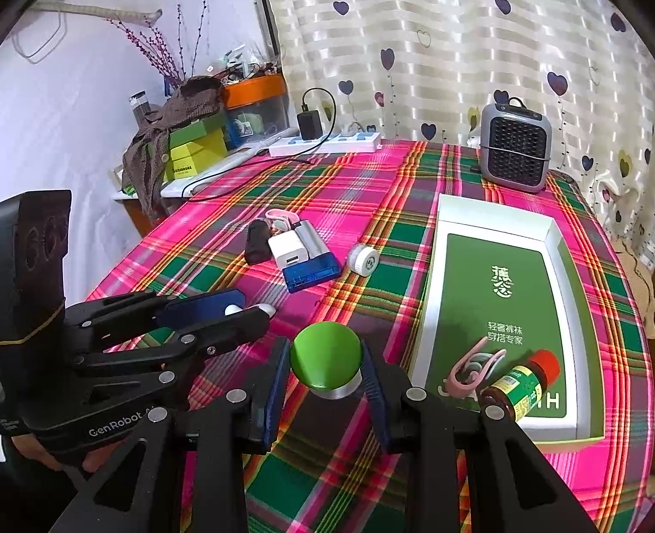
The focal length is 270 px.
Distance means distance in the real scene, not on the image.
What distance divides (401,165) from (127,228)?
47.29 inches

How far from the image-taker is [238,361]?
200mm

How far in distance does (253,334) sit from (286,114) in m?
0.91

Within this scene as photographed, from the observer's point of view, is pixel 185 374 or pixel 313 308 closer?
pixel 185 374

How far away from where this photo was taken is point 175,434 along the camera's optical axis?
58 millimetres

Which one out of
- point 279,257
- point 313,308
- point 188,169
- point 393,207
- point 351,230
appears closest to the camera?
point 313,308

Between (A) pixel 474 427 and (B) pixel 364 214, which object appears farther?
(B) pixel 364 214

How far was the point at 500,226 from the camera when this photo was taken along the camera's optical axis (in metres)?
0.26

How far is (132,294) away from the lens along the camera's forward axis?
14.7 centimetres

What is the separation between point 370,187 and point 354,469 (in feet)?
1.17

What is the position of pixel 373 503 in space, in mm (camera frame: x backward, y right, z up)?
(-107, 28, -138)

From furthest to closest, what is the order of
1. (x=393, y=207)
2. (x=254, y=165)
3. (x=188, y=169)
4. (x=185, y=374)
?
(x=188, y=169), (x=254, y=165), (x=393, y=207), (x=185, y=374)

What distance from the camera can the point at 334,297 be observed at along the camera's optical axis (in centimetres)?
23.6

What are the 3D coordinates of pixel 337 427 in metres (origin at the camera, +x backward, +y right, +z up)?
(-0.151, 0.007, -0.104)

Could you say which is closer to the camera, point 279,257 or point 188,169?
point 279,257

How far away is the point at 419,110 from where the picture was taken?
0.58 meters

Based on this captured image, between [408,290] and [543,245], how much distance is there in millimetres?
185

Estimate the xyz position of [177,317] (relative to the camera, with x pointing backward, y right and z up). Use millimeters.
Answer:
(-143, -92, -31)

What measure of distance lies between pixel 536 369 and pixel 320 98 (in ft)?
2.70

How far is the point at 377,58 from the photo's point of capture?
1.829 feet

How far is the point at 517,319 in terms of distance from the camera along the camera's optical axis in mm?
178

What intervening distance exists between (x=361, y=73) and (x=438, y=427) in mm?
821

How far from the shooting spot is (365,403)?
0.526ft
